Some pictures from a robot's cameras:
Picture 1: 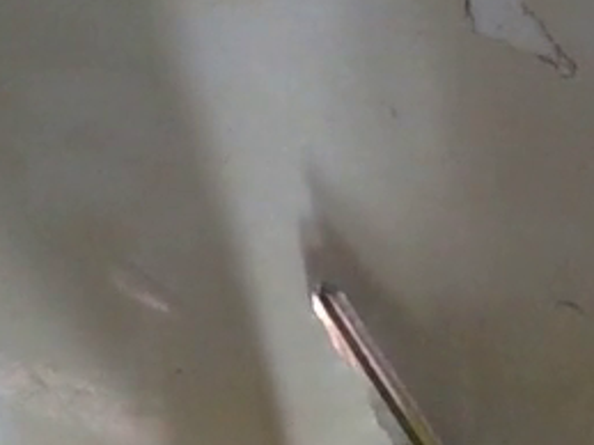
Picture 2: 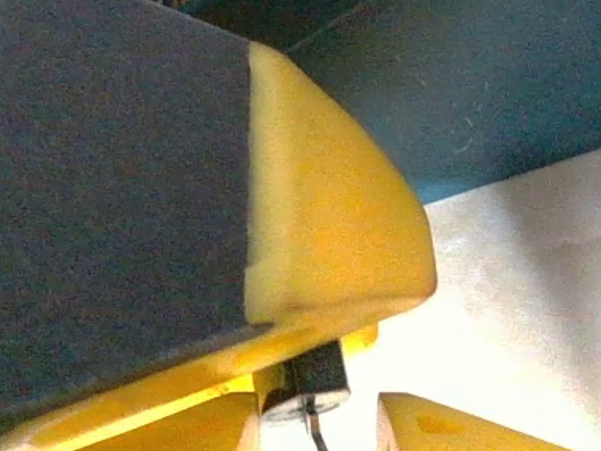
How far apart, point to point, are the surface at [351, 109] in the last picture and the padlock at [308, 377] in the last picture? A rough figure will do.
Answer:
Around 0.05 m.
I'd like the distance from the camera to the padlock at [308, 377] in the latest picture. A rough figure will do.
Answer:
Around 0.09 m.
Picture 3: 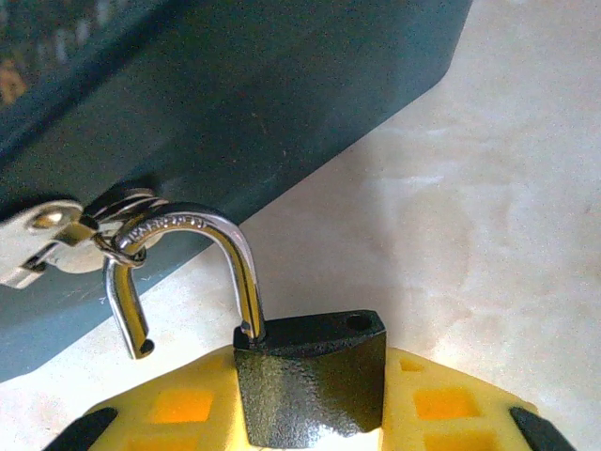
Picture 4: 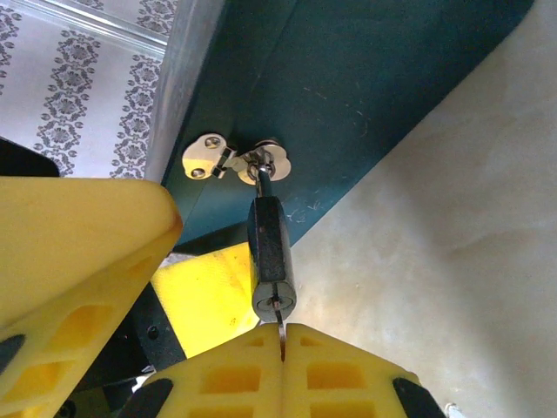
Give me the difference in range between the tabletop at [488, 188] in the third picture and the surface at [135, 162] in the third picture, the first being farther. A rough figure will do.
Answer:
Around 0.04 m.
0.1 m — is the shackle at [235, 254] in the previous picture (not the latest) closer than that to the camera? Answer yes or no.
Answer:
Yes.
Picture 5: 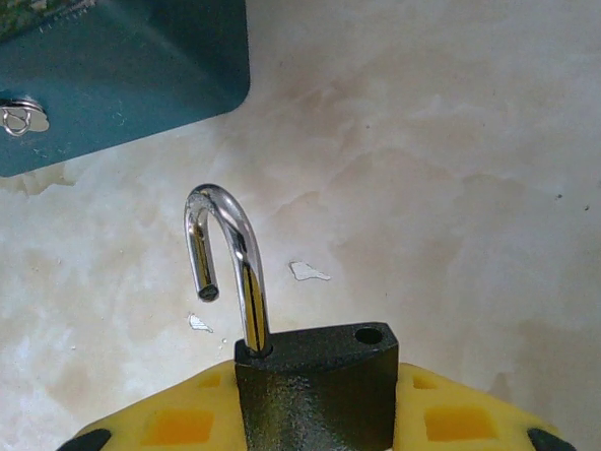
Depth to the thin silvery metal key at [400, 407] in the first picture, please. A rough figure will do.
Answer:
Around 0.09 m.
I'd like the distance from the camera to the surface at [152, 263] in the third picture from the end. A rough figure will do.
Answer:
Around 0.09 m.
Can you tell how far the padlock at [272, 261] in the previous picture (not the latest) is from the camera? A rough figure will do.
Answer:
Around 0.09 m.
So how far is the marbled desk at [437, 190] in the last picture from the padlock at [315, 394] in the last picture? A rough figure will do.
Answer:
Around 0.09 m.
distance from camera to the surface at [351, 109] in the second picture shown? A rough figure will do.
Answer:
Around 0.11 m.
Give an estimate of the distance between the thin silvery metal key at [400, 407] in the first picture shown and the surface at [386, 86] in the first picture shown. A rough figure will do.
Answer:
Around 0.03 m.
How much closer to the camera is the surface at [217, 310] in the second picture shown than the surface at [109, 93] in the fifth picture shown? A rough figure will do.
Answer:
0.08 m.
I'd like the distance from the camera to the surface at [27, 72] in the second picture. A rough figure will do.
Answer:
Around 0.06 m.
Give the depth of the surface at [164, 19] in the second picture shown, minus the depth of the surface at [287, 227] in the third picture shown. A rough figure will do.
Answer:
-0.03 m.
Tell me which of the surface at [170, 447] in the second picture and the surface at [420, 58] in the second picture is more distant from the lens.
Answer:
The surface at [420, 58] in the second picture.
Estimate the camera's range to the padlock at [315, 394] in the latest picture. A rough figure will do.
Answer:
Around 0.07 m.
